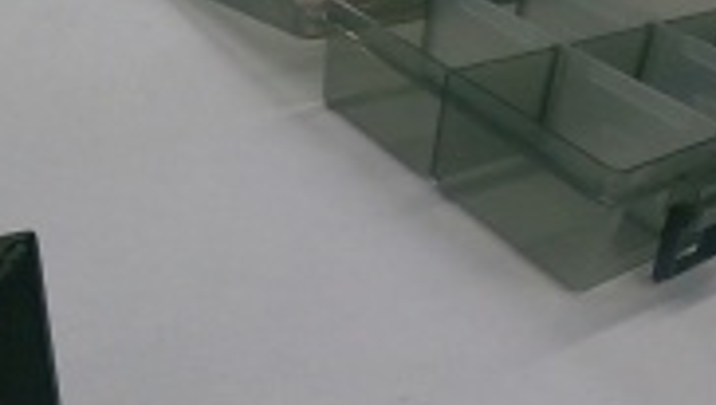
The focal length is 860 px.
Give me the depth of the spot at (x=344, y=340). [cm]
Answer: 21.1cm
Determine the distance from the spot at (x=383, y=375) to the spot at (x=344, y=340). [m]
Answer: 0.015m
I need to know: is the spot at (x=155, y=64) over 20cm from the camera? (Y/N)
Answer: Y
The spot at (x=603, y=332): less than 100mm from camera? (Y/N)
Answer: N
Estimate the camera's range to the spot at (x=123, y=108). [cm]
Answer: 29.6cm
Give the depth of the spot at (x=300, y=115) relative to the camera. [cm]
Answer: 30.4cm
